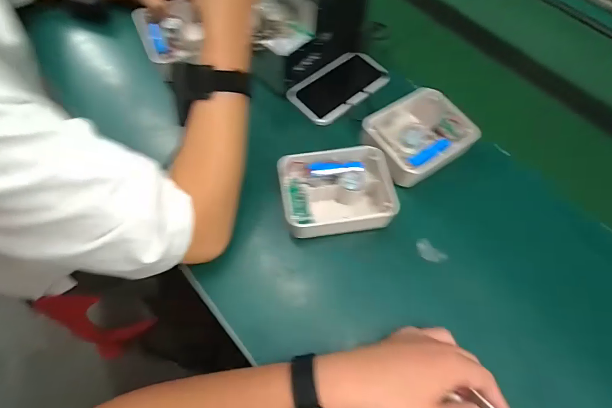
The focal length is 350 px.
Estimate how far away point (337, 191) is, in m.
0.41
